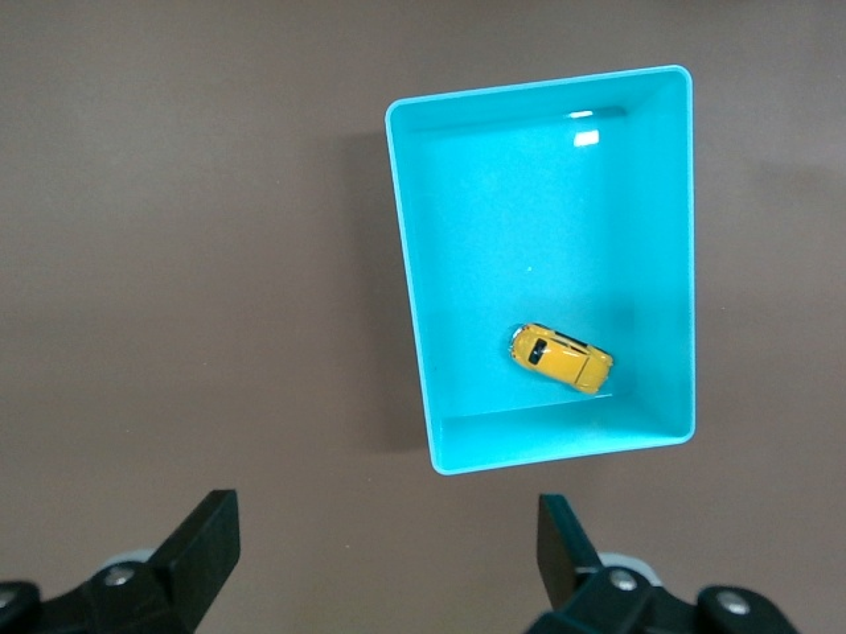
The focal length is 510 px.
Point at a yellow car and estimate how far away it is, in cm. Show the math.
Position in the image: (545, 350)
Endpoints: (512, 337), (605, 376)
Apparent size = √((605 - 512)² + (376 - 337)²) = 101 px
True size ≈ 10.3 cm
Depth = focal length × true size / apparent size = 510 × 10.3 / 101 = 52.0 cm
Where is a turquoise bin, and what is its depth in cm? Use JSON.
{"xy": [545, 192], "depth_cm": 50.8}
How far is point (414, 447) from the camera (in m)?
0.560
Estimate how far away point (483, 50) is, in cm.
48.1
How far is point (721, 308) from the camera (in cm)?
53.9
